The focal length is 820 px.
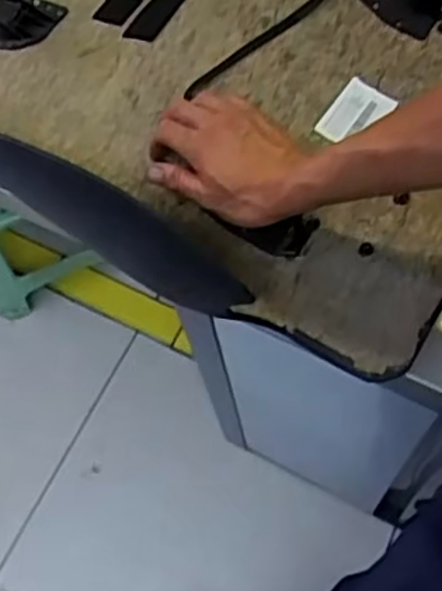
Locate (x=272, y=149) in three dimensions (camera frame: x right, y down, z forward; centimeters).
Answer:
(4.2, -11.8, 65.0)

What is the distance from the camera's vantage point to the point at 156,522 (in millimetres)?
1481

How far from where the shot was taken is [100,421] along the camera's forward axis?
1.57m

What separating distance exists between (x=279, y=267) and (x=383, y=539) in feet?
2.75

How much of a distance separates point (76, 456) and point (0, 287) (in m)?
0.36

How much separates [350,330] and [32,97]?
37.2 centimetres

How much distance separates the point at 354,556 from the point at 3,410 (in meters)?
0.70

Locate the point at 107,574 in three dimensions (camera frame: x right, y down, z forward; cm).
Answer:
(-19.5, 47.7, 145.3)

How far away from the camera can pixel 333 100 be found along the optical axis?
755mm

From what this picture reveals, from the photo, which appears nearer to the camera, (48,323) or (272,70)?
(272,70)

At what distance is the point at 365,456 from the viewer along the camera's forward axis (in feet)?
4.85

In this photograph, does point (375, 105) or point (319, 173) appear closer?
point (319, 173)

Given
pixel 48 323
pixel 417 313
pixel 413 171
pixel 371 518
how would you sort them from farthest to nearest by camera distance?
pixel 48 323 → pixel 371 518 → pixel 417 313 → pixel 413 171

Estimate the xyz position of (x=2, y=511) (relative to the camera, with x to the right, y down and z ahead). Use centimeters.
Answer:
(-39.6, 38.8, 152.3)

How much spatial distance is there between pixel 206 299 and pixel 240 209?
0.261 ft

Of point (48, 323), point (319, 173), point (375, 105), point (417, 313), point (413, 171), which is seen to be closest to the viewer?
point (413, 171)

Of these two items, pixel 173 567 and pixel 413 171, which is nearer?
pixel 413 171

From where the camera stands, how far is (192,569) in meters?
1.44

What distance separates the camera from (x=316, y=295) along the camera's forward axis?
27.84 inches

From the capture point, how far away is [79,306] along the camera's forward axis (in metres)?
1.64

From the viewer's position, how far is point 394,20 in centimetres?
77.9

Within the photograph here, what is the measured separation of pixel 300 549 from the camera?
4.678 feet

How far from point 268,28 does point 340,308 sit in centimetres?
29.3
